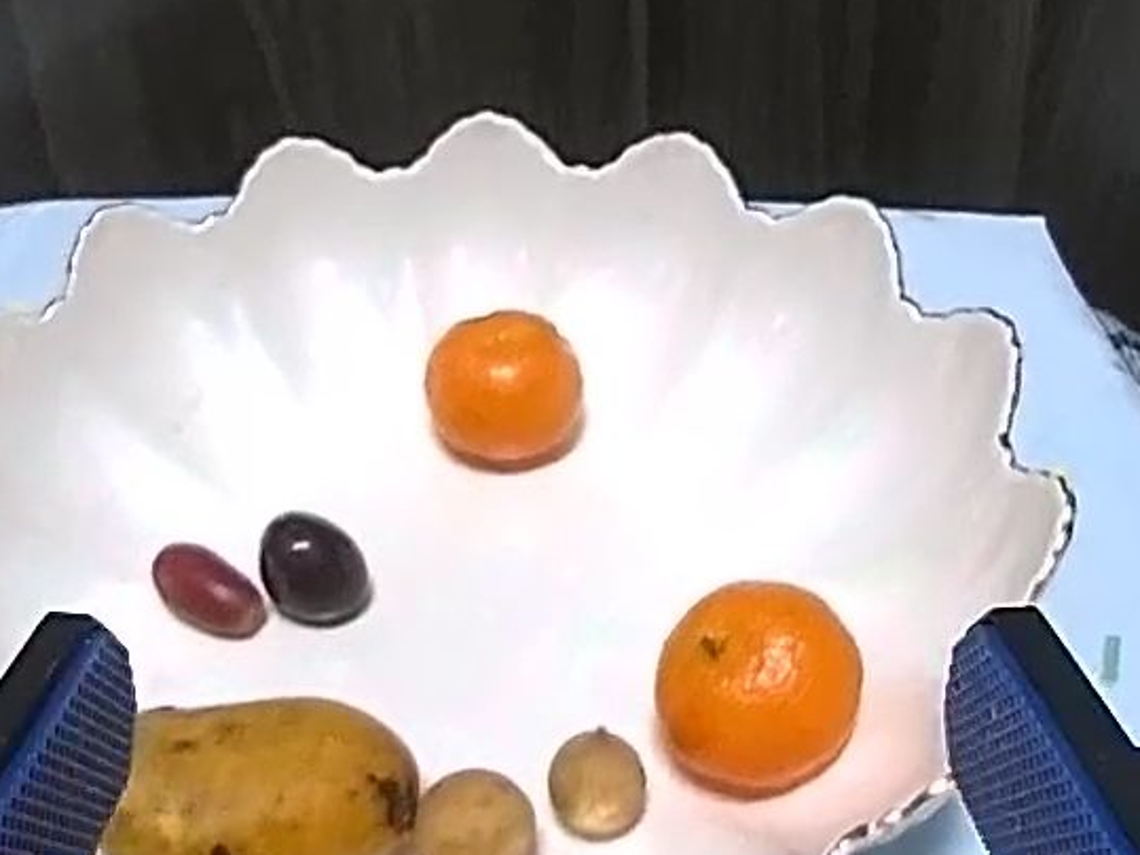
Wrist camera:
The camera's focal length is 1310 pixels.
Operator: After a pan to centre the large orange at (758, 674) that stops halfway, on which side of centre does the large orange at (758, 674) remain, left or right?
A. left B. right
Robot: B. right
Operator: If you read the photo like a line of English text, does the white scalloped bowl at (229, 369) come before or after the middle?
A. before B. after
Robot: A. before
